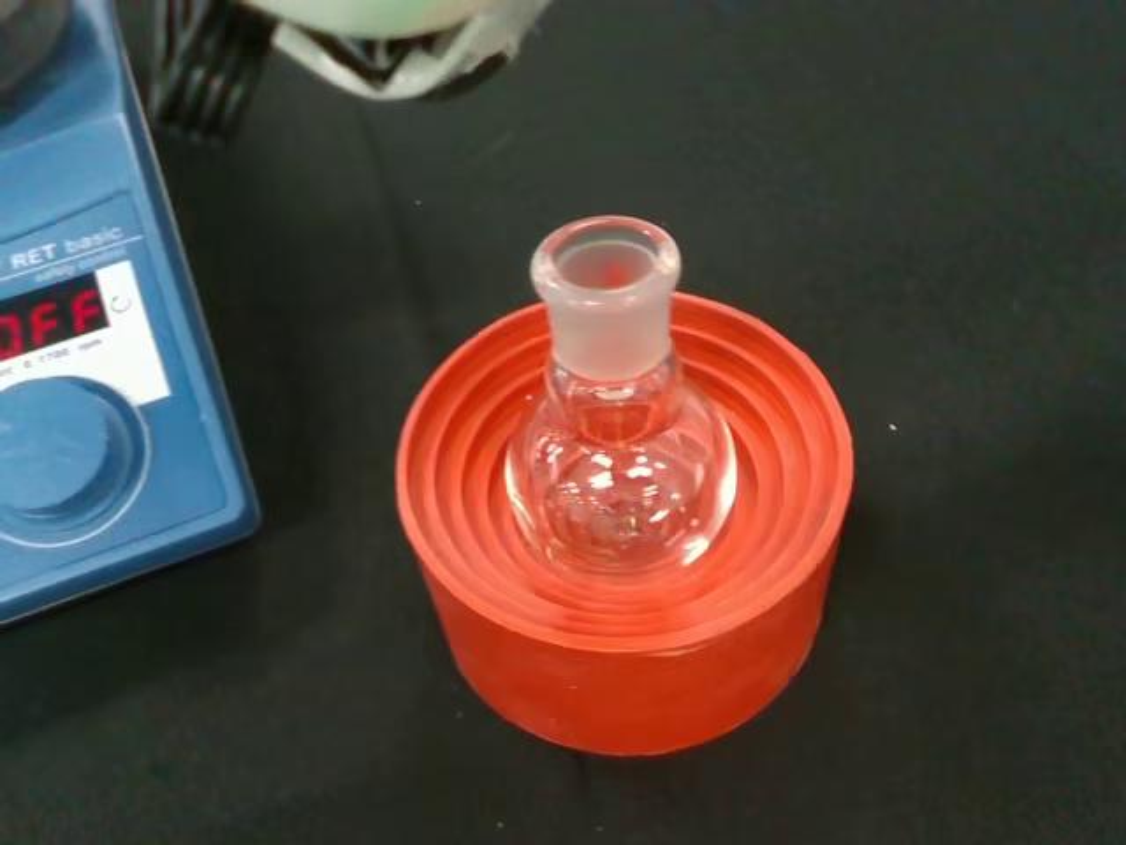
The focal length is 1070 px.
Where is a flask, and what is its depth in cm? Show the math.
Position in the image: (620, 462)
Endpoints: (570, 224), (642, 572)
Size in pixels = sqrt((642 - 570)^2 + (572 - 224)^2) = 355 px
Physical size: about 7.3 cm
Depth = focal length * physical size / size in pixels = 1070 * 7.3 / 355 = 22.0 cm
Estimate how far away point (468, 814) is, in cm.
22.6
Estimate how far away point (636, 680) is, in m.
0.203
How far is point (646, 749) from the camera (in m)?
0.228
